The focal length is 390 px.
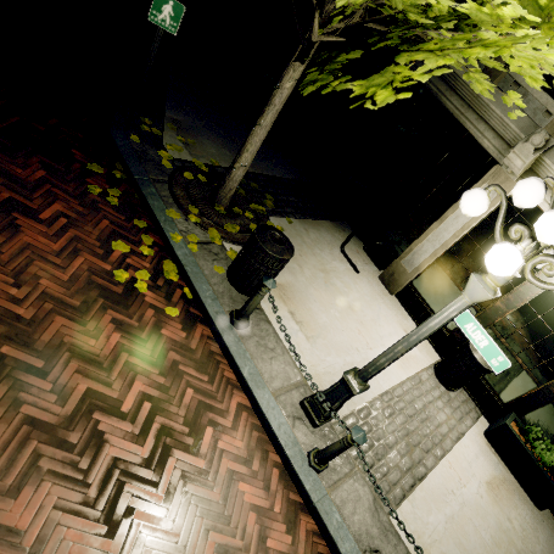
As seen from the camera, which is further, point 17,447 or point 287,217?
point 287,217

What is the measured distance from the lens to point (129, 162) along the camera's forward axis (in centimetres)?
613

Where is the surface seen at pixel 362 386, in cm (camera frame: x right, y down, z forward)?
(97, 125, 425)

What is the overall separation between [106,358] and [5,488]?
4.51ft

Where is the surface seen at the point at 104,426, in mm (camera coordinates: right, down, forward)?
(-1575, 1387, 3550)

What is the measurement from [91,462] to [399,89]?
8.33 m

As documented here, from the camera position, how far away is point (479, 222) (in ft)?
22.6

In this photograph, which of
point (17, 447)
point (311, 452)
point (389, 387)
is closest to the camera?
point (17, 447)

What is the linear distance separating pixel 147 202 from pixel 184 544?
4.33 m

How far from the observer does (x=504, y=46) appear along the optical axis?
2570 millimetres

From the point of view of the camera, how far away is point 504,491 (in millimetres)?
5797

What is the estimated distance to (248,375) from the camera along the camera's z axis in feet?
15.2

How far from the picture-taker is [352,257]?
26.8 ft

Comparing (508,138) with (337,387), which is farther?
(508,138)

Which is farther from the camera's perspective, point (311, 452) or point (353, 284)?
point (353, 284)

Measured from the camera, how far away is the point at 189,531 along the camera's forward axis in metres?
3.31

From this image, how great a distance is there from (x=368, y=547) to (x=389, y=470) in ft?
3.54

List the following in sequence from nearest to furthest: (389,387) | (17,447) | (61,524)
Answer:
(61,524) < (17,447) < (389,387)

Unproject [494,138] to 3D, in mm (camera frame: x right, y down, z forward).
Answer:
(3779, -2362, 6773)

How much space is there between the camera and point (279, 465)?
165 inches

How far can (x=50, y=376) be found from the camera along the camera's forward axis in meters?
3.62

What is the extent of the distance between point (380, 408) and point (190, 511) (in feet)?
10.3

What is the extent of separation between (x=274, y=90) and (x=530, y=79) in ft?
10.5
